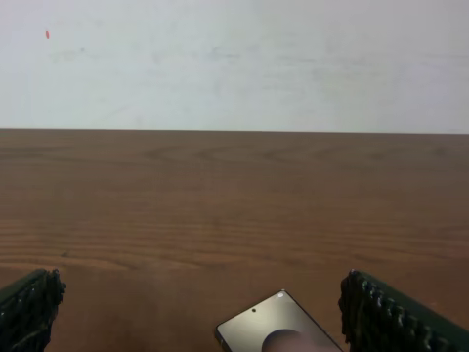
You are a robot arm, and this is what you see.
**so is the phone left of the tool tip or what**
No.

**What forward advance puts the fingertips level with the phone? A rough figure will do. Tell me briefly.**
Something like 105 millimeters.

